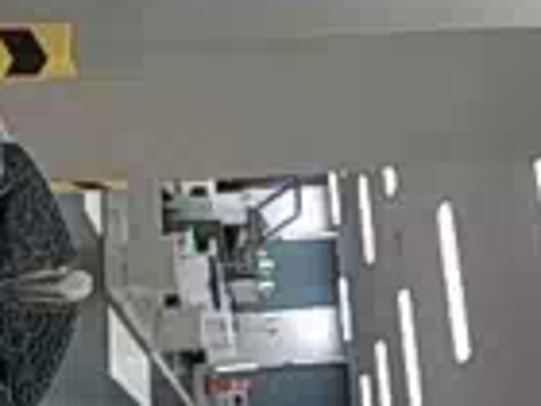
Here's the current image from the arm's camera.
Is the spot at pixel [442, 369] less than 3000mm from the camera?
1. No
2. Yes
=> 1
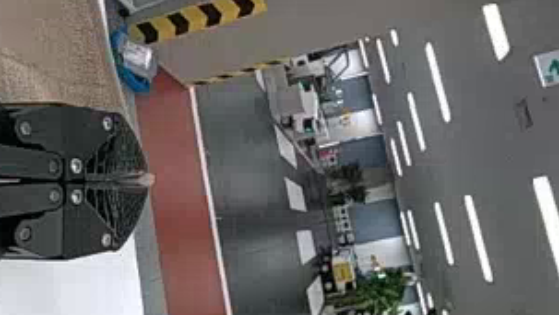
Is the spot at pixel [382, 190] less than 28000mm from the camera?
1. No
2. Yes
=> 2
